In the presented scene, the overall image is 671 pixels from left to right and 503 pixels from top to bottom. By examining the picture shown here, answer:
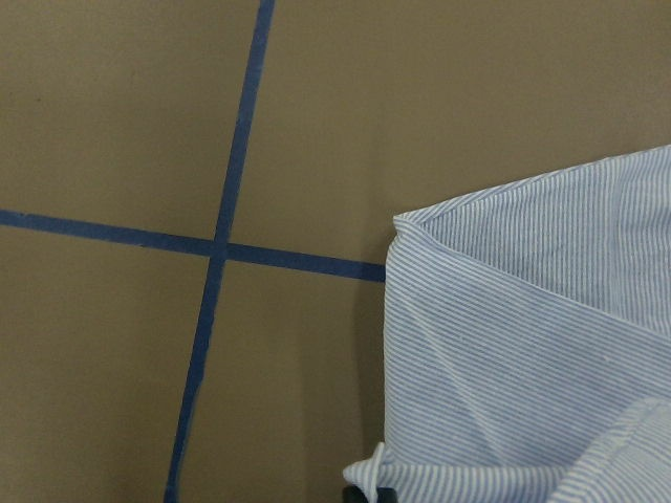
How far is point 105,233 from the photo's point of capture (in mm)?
303

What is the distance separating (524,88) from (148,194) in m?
0.234

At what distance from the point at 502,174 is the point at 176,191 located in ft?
0.639

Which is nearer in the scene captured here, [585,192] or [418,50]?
[585,192]

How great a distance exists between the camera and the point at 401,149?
11.30 inches

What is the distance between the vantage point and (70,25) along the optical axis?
1.071 ft

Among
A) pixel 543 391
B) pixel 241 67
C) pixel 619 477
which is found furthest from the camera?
pixel 241 67

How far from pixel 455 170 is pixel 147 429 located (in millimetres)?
233

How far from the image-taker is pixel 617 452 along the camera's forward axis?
8.48 inches

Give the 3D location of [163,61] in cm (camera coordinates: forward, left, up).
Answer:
(31.4, 11.2, 12.5)

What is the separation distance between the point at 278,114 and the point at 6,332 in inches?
8.51

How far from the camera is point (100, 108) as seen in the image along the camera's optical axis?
315 mm

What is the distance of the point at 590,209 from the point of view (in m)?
0.265

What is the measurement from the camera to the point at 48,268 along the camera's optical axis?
1.000 ft

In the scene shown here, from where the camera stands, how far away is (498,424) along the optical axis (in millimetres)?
252

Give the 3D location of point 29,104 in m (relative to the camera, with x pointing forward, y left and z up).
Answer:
(0.322, 0.203, 0.100)

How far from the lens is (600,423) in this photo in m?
0.250

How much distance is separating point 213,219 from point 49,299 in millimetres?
114

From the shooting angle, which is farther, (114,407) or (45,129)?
(45,129)

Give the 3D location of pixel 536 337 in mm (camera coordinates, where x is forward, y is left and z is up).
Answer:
(258, -106, -44)

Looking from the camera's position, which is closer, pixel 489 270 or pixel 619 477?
pixel 619 477

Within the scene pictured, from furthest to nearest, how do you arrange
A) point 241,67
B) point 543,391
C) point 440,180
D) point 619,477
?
point 241,67 → point 440,180 → point 543,391 → point 619,477
